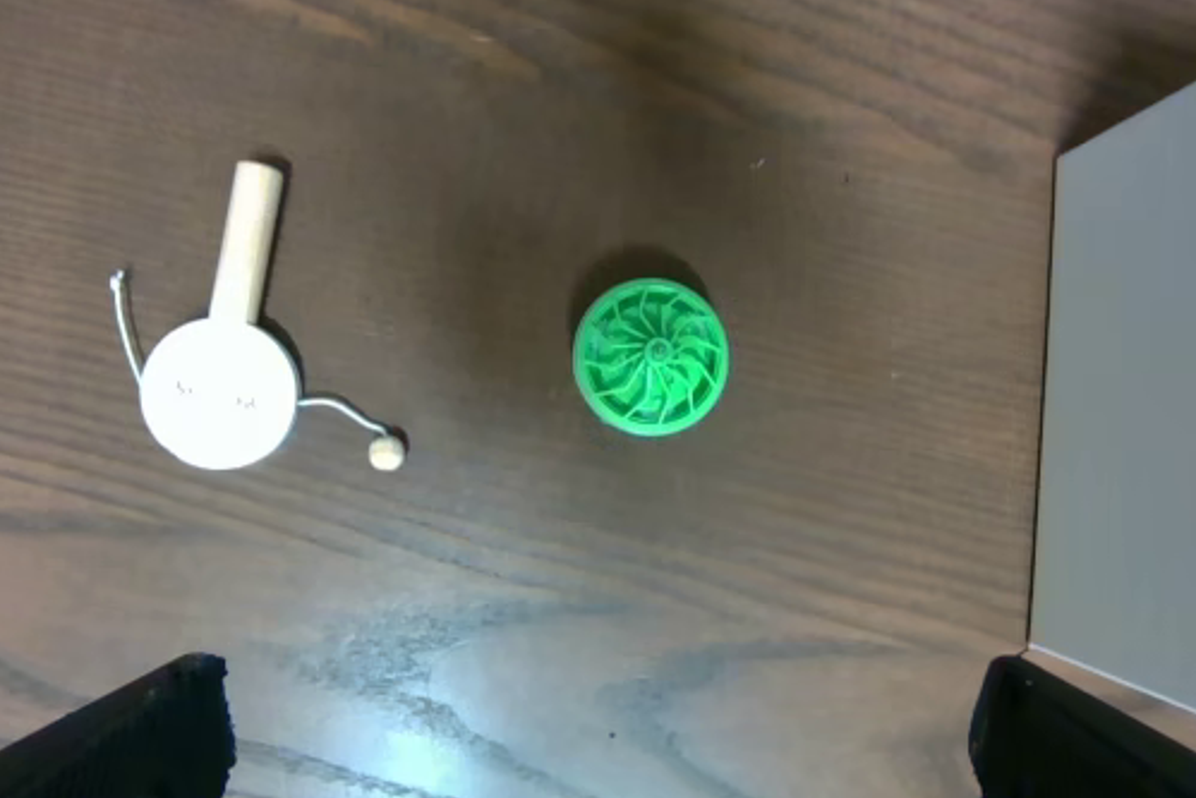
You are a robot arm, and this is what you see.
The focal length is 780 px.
Input: Check whether the width of the green spiral disc at column 650, row 341 is under 3 centimetres.
Output: no
Input: how far away is the green spiral disc at column 650, row 341 from the camera in this shot
Answer in cm. Leave out the unit.
Output: 25.2
